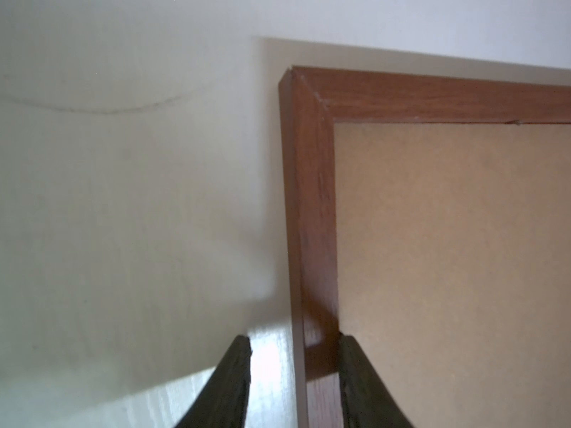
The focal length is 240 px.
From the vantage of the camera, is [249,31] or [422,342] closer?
[249,31]

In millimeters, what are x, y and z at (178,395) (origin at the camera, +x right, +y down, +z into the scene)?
(-41, 65, 93)

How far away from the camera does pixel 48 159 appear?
0.243 feet

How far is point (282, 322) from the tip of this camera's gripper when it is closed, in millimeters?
11

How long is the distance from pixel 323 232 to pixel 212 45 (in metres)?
0.071

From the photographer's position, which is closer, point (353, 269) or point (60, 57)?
point (60, 57)

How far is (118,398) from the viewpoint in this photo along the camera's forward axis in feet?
0.286

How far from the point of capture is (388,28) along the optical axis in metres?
0.095

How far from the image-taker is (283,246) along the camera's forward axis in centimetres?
9.6

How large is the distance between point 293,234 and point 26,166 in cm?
8.3

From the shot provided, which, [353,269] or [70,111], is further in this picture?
[353,269]

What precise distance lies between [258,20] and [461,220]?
120mm

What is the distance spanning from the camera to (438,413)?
4.99 inches

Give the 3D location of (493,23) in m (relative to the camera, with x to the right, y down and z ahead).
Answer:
(0.098, -0.084, 0.108)

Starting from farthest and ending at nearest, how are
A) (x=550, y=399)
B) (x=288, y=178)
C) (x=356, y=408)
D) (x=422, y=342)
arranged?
(x=550, y=399)
(x=422, y=342)
(x=288, y=178)
(x=356, y=408)

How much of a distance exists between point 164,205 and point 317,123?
5.9 centimetres

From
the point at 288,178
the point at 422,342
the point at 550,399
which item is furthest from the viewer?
the point at 550,399

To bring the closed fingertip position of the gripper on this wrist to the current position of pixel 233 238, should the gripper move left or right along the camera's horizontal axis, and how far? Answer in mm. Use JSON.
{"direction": "left", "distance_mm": 23}

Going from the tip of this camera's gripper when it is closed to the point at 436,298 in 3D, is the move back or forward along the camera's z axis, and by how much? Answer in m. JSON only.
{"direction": "forward", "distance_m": 0.022}

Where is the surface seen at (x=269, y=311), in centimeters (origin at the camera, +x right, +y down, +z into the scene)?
(-0.6, 3.8, 9.8)

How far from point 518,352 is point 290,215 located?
0.166 meters

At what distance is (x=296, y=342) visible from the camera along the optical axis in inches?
3.88

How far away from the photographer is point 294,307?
0.314ft

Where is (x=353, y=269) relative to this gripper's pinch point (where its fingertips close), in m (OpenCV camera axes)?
(0.027, -0.028, 0.010)

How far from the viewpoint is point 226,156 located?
8.7 centimetres

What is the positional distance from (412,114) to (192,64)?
83 mm

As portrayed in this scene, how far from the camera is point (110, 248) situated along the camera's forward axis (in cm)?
8.1
